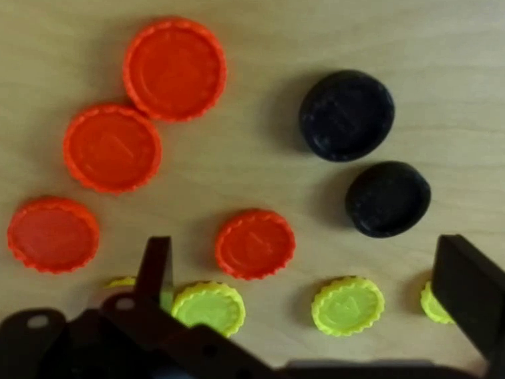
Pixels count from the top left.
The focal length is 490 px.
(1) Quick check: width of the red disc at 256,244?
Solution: Roughly 3 cm.
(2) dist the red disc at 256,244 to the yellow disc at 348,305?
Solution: Roughly 6 cm.
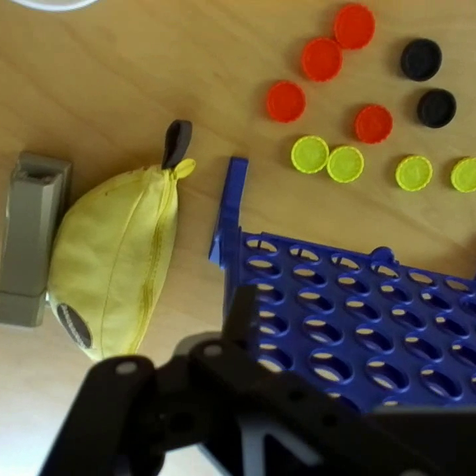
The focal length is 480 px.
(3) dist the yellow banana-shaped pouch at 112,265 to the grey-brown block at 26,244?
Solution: Roughly 7 cm.
